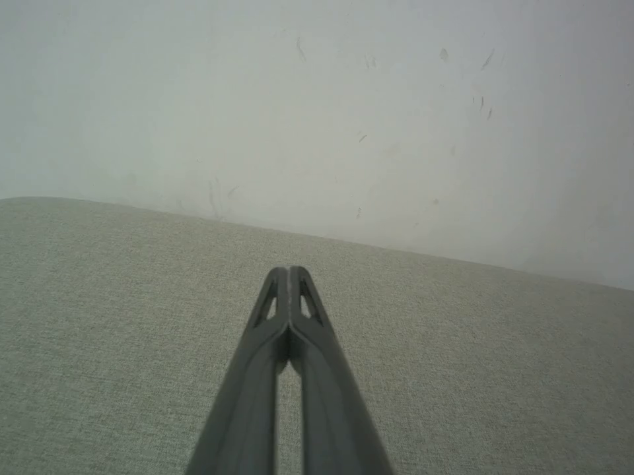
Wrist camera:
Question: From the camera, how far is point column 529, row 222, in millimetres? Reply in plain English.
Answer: Around 601 mm.

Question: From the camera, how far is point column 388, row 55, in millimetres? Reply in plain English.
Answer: Around 463 mm.

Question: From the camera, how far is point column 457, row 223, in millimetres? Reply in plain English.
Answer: Around 601 mm.

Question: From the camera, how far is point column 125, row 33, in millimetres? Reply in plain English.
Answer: Around 442 mm.

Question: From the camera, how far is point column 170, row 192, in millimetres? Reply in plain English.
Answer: Around 569 mm.

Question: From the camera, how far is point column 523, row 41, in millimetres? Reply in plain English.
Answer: Around 456 mm.

